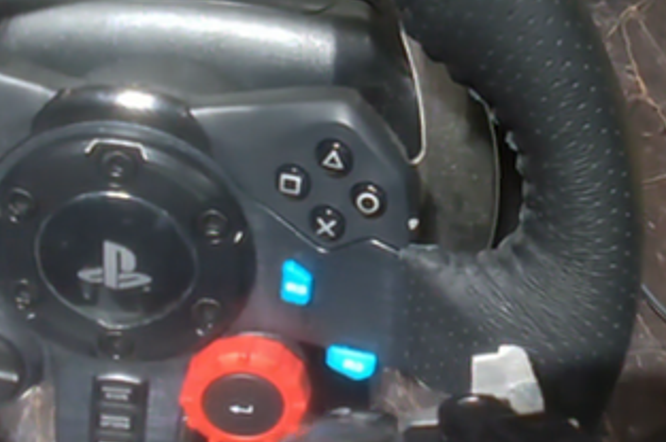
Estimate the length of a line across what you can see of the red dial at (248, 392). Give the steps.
Real size ≈ 3.4 cm
Opposite edges: (186, 380), (307, 405)
Size in pixels = √((307 − 186)² + (405 − 380)²) = 124 px
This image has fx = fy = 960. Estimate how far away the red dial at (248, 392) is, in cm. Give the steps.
Distance from the camera = focal length × real size ÷ size in pixels = 960 × 3.4 ÷ 124 = 26.3 cm
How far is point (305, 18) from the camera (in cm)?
30.0
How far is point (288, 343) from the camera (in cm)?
27.1
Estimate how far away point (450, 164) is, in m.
0.286
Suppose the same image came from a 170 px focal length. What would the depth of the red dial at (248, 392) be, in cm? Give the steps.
Distance from the camera = focal length × real size ÷ size in pixels = 170 × 3.4 ÷ 124 = 4.7 cm
